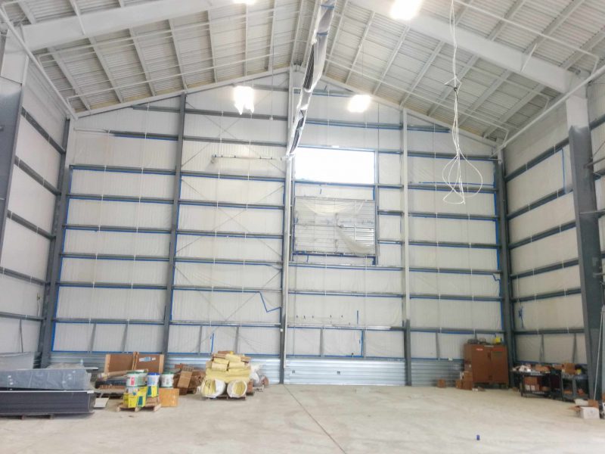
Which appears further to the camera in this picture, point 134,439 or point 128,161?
point 128,161

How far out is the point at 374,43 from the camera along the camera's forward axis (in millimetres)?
17484

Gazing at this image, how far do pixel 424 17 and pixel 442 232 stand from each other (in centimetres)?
813

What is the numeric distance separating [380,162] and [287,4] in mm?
6852

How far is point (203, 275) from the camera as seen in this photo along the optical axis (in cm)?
1831

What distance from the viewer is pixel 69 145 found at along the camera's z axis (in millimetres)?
18391

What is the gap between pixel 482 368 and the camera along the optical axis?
17781 millimetres

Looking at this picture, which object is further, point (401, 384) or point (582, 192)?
point (401, 384)

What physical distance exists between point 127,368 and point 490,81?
49.8 ft

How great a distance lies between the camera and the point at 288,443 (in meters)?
8.14

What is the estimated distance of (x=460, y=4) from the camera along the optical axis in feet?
46.4

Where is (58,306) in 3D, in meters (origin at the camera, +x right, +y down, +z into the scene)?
(-8.49, 2.78, 17.52)

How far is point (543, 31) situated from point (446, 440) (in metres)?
11.5

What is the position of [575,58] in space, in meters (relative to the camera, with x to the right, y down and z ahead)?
(7.92, -4.89, 14.62)

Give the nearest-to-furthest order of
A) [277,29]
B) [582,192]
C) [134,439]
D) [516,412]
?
1. [134,439]
2. [516,412]
3. [582,192]
4. [277,29]

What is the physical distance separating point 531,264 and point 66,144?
1734 centimetres

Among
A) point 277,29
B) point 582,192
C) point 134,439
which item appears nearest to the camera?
point 134,439

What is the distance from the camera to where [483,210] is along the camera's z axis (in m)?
19.8

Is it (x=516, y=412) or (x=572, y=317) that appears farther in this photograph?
(x=572, y=317)

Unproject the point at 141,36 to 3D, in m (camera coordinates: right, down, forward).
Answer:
(-5.01, -5.90, 15.60)

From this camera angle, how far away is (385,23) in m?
16.4

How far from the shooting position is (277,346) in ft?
59.4

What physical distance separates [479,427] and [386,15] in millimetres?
11254
